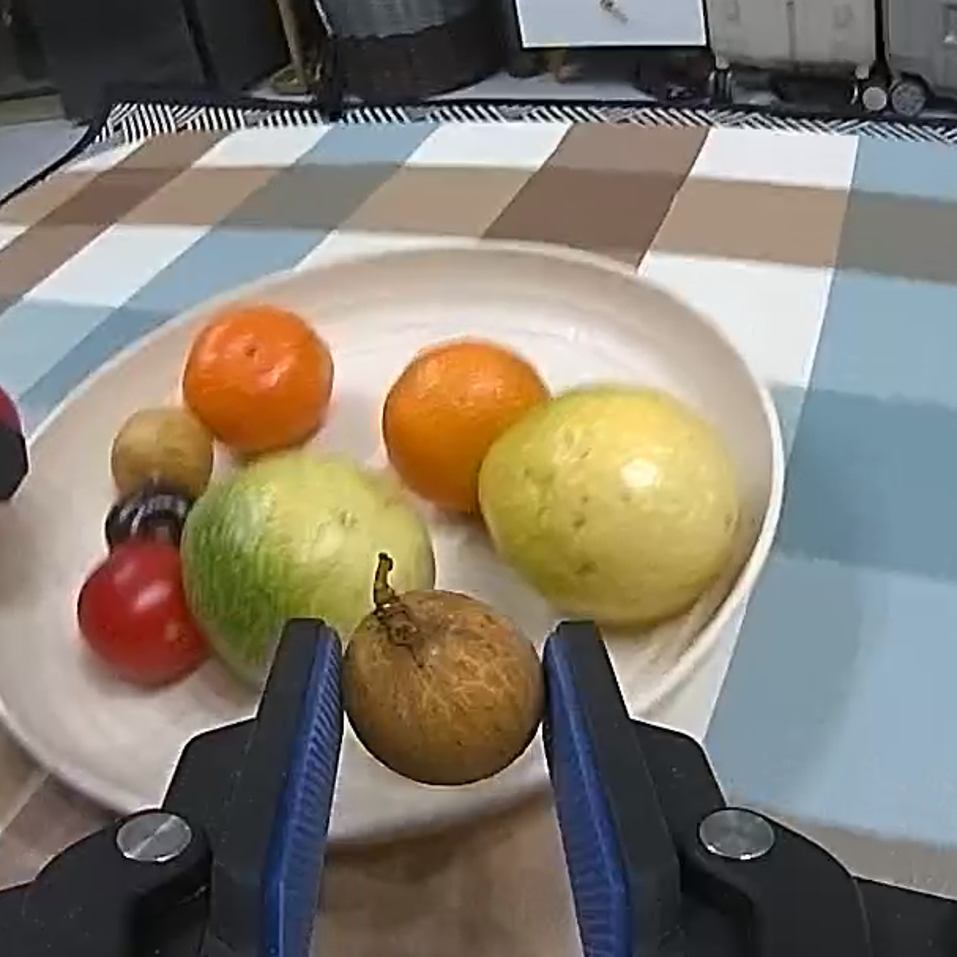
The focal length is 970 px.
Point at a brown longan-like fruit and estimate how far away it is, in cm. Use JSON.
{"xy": [443, 686], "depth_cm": 11.9}
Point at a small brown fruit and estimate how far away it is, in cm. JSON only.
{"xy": [160, 453], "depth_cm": 26.6}
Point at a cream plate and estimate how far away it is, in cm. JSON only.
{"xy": [76, 718], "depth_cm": 21.6}
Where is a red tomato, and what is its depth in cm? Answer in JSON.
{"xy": [144, 615], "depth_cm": 21.6}
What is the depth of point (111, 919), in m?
0.066
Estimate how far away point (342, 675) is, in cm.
12.6
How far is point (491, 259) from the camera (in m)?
0.318
